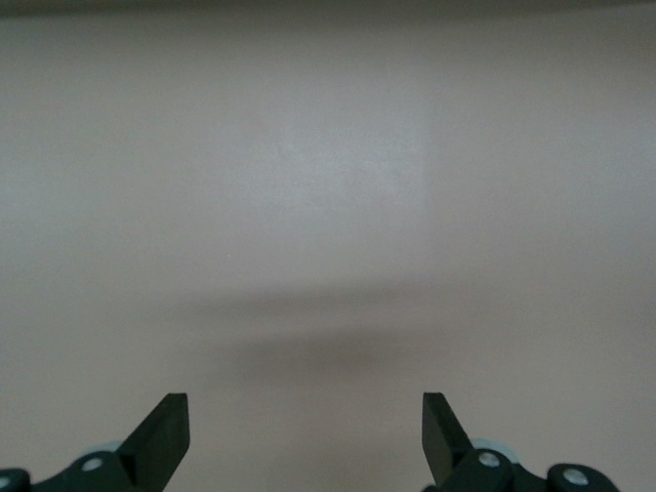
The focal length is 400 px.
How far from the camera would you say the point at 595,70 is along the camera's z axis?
0.535m

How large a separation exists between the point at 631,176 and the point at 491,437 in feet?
1.366

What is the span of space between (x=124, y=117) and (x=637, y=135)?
699mm

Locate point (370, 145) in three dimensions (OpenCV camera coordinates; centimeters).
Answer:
(5.3, -14.2, 53.7)

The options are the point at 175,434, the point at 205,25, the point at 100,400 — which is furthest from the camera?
the point at 100,400

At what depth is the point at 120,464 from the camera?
106 mm

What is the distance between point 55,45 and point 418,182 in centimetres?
51.5

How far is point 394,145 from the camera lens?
537mm

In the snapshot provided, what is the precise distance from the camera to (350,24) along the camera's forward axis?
1.721 ft

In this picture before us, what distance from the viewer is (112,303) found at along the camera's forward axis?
0.546 m

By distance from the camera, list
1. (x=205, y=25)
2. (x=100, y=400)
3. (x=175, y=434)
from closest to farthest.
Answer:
(x=175, y=434) → (x=205, y=25) → (x=100, y=400)

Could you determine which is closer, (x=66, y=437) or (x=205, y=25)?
(x=205, y=25)

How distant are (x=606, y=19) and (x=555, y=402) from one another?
0.532 m

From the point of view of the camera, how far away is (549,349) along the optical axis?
56.2 centimetres

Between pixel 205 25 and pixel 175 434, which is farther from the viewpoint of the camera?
pixel 205 25

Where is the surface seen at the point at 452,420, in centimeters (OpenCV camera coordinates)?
(3.9, 5.5, 12.7)

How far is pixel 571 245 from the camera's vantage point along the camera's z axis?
1.810 feet

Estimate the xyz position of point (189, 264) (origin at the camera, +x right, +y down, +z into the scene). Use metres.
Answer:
(-0.195, 0.020, 0.544)

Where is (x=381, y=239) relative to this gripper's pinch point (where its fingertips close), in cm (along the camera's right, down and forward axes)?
(8.0, -7.8, 38.2)

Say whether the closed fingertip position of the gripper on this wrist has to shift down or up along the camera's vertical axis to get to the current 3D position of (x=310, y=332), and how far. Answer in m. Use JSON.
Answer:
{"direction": "down", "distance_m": 0.052}

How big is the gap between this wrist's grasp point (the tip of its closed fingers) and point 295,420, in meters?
0.439

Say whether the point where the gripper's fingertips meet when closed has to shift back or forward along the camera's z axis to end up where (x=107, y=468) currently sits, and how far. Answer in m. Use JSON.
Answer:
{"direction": "back", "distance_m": 0.062}

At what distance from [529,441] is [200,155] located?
2.023ft

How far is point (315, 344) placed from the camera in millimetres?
556

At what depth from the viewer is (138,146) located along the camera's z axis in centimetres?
53.1

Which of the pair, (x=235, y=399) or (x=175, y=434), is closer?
(x=175, y=434)

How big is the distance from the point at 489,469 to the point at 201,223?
50.0 cm
